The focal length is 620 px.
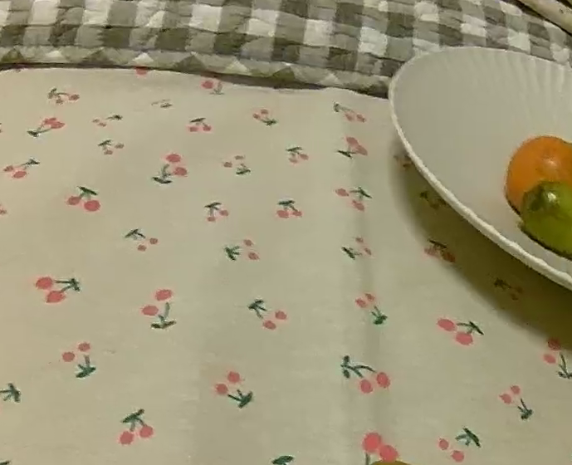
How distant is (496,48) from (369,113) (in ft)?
0.320

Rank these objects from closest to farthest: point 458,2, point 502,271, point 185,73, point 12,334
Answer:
point 12,334
point 502,271
point 185,73
point 458,2

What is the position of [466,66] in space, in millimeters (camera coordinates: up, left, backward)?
(95, -96, -323)

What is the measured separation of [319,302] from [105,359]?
0.078m

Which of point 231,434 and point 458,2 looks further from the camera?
point 458,2

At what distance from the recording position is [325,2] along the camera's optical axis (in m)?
0.337

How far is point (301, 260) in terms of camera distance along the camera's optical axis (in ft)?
0.775

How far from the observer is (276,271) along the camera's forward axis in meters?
0.230

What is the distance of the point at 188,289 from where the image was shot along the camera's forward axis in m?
0.219

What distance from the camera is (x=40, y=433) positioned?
171 millimetres

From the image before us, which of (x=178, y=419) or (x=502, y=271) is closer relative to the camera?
(x=178, y=419)

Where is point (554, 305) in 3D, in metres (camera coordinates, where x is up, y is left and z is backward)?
(-0.029, -0.113, -0.243)

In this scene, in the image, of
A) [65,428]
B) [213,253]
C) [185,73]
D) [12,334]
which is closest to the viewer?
[65,428]

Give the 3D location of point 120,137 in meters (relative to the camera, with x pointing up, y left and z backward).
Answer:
(0.046, 0.078, -0.282)

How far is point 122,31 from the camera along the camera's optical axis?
0.319m

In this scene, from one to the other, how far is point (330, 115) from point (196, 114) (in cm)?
6.7

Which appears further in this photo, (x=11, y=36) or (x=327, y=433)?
(x=11, y=36)

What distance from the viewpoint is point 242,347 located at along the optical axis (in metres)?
0.203

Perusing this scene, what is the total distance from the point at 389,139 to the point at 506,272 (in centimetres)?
9.5

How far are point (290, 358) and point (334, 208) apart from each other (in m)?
0.080

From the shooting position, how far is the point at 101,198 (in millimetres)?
251

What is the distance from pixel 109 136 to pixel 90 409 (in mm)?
143

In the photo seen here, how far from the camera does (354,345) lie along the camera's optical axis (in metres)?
0.209
